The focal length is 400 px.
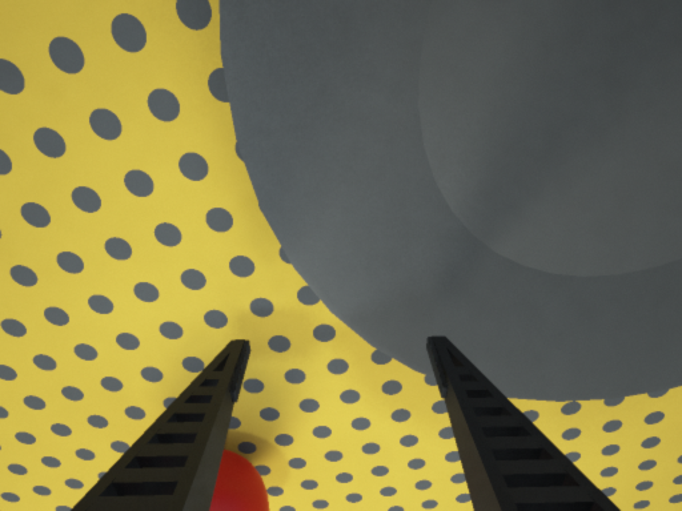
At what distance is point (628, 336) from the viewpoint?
15.3 cm

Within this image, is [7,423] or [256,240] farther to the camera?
[7,423]

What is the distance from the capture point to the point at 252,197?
0.442 ft

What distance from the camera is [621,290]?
5.87 inches

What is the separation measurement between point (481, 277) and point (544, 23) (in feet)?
0.262

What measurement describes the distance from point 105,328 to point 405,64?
0.149 m

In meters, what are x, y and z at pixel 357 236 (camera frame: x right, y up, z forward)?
(0.005, 0.006, 0.128)

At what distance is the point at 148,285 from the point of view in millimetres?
151

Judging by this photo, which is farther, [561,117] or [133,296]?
[133,296]

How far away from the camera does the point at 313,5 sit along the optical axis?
97mm

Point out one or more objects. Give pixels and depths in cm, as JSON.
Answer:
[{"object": "plate", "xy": [476, 177], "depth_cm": 12.8}]

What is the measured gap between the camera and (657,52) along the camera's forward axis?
0.112 meters

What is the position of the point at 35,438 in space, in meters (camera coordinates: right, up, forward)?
(-0.149, -0.089, 0.193)

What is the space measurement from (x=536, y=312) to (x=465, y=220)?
0.048 meters

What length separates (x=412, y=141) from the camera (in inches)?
4.78

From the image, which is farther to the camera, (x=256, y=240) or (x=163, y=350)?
(x=163, y=350)

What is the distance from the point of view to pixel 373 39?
0.343 ft

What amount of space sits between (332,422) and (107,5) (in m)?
0.180
